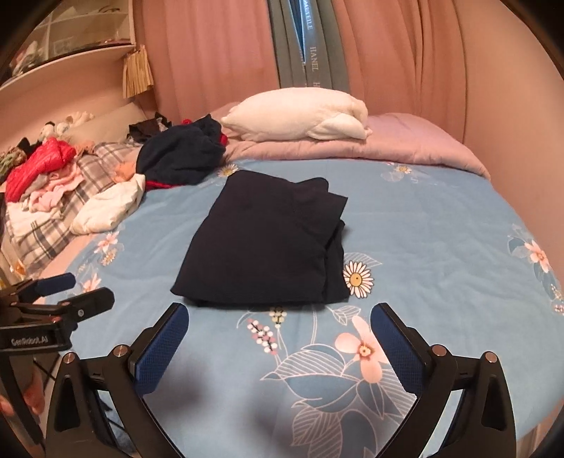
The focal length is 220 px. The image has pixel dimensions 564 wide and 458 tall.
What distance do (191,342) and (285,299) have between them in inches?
5.77

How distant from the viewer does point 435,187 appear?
0.48m

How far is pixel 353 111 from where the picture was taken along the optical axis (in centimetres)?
62.0

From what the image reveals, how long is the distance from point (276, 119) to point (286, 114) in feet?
0.13

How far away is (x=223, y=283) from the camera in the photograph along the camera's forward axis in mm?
286

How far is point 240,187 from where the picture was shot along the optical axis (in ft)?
1.42

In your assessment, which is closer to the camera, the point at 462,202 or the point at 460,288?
the point at 460,288

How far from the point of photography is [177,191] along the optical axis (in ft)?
2.19

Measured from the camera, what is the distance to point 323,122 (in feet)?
2.06

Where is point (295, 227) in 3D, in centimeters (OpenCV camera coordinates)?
(2.1, -2.4, 33.5)

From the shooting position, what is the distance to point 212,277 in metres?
0.29

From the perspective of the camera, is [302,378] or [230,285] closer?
[302,378]

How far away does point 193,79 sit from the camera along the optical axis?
1097 mm

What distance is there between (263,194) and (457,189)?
0.55 metres

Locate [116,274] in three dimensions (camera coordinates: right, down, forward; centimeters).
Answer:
(-37.7, 7.3, 39.0)

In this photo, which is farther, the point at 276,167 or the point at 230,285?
the point at 276,167

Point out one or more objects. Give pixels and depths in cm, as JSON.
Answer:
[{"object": "dark garment", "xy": [268, 242], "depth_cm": 31.6}, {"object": "printed daisy", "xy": [358, 279], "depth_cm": 30.8}]

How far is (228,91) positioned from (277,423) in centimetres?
158.1
